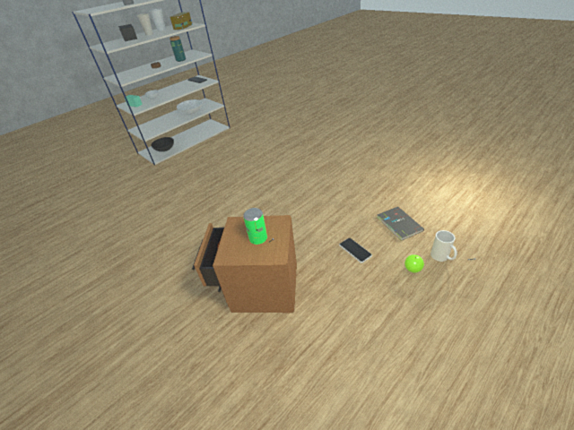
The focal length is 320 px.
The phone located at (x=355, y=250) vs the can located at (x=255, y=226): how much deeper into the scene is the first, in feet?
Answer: The gap is 1.2 ft.
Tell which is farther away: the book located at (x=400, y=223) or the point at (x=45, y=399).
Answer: The book located at (x=400, y=223) is further.
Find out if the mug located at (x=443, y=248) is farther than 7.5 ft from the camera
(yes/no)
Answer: no
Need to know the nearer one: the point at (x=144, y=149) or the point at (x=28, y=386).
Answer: The nearer one is the point at (x=28, y=386).
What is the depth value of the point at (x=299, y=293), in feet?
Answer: The depth is 4.3 ft.
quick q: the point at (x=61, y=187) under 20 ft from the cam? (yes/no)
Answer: yes
